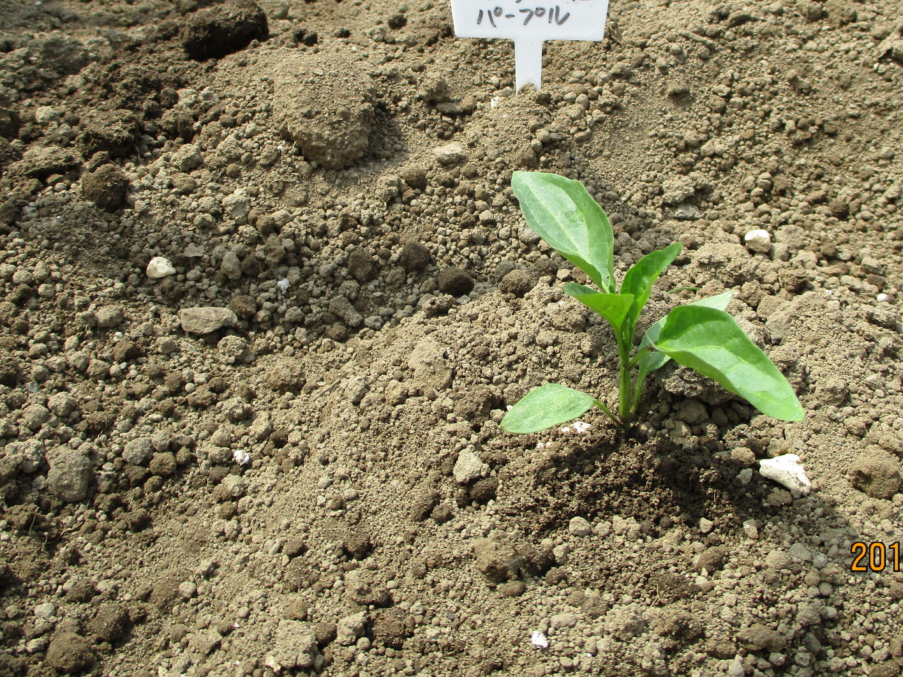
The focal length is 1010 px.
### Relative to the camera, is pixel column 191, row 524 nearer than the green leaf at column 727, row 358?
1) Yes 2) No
2)

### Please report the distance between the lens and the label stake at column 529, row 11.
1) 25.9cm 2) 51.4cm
2)

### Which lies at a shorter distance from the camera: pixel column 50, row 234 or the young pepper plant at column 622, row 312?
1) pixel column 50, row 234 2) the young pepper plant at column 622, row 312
2)

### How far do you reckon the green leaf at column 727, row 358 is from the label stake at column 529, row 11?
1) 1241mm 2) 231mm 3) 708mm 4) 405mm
2)

